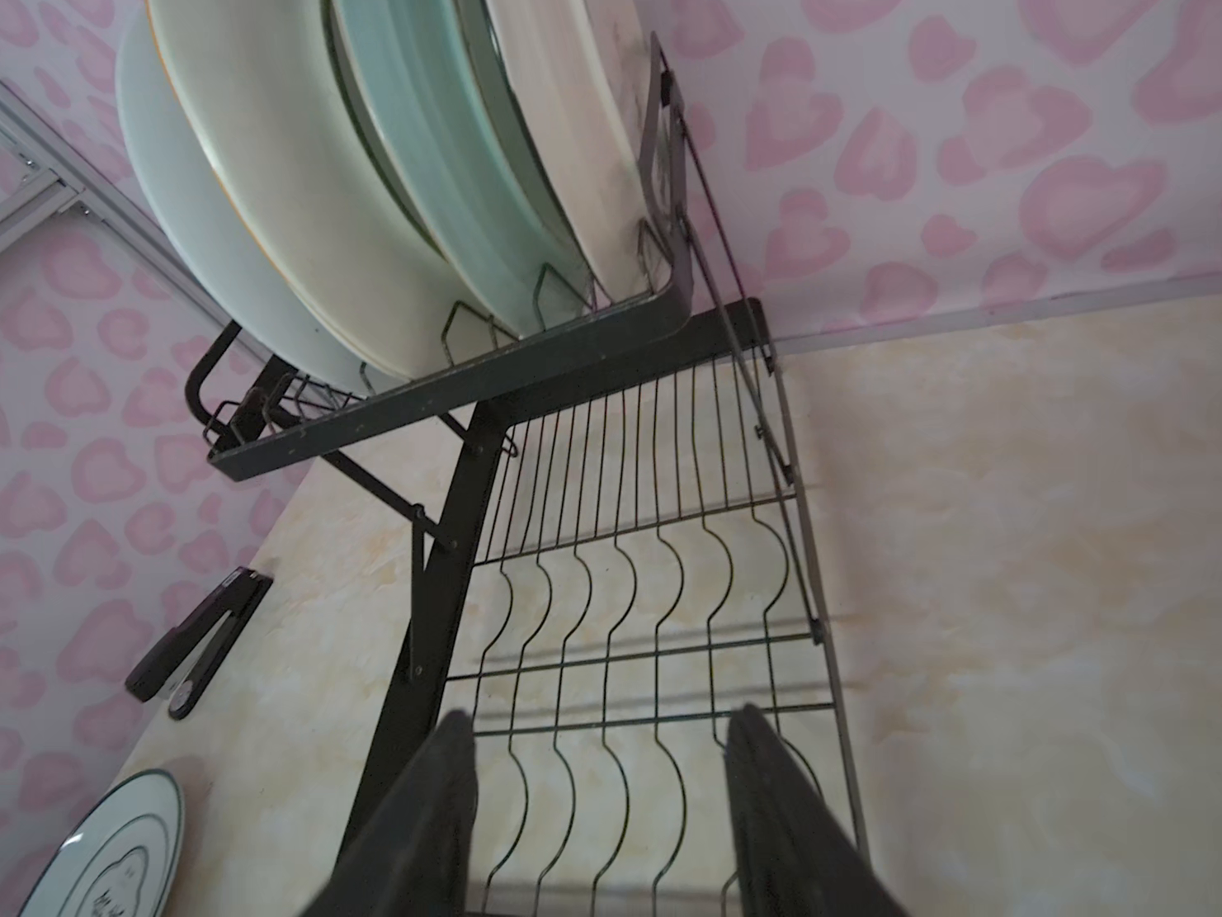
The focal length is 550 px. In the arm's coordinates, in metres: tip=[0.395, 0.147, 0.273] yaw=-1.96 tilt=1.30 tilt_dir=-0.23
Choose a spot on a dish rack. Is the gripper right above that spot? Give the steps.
Dish rack: at (618, 595)
Going straight down, the gripper lands at: (852, 916)
Error right in the image ≈ -0.104 m
Error up in the image ≈ 0.172 m
Image right, in the arm's axes = (cos(yaw), sin(yaw)) = (cos(-1.96), sin(-1.96)) = (-0.379, -0.925)
Image up, in the arm's axes = (-sin(yaw), cos(yaw)) = (0.925, -0.379)
Move = error right × image right + error up × image up = -0.104 × (-0.379, -0.925) + 0.172 × (0.925, -0.379) = (0.199, 0.031) m
Target = tip + move = (0.395, 0.147) + (0.199, 0.031) = (0.594, 0.178) m
Distance to move = √(0.199² + 0.031²) = 0.201 m
Lined up (within 0.02 m)? 0.201 ≥ 0.02, so no
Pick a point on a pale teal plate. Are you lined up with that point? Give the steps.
Pale teal plate: at (426, 59)
Going straight down, the gripper lands at: (852, 916)
Error right in the image ≈ -0.020 m
Error up in the image ≈ 0.171 m
Image right, in the arm's axes = (cos(yaw), sin(yaw)) = (cos(-1.96), sin(-1.96)) = (-0.379, -0.925)
Image up, in the arm's axes = (-sin(yaw), cos(yaw)) = (0.925, -0.379)
Move = error right × image right + error up × image up = -0.020 × (-0.379, -0.925) + 0.171 × (0.925, -0.379) = (0.166, -0.046) m
Target = tip + move = (0.395, 0.147) + (0.166, -0.046) = (0.561, 0.101) m
Distance to move = √(0.166² + (-0.046)²) = 0.172 m
Lined up (within 0.02 m)? 0.172 ≥ 0.02, so no
